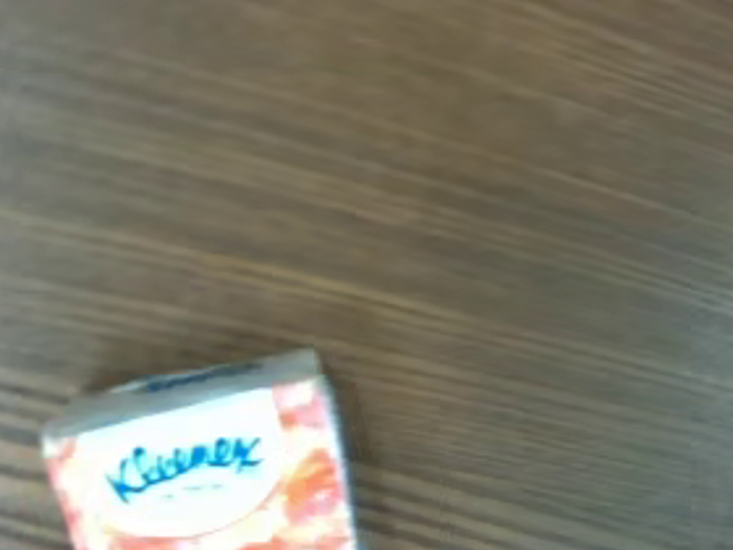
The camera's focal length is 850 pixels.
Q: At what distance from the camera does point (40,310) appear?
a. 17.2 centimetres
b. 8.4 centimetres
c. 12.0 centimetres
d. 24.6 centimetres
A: a
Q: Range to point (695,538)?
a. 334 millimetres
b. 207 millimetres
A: b
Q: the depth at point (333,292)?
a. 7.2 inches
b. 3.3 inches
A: a
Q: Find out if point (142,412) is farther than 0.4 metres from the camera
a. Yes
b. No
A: b
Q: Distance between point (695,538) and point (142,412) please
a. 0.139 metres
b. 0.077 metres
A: a
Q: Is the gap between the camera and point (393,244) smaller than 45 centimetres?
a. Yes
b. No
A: a
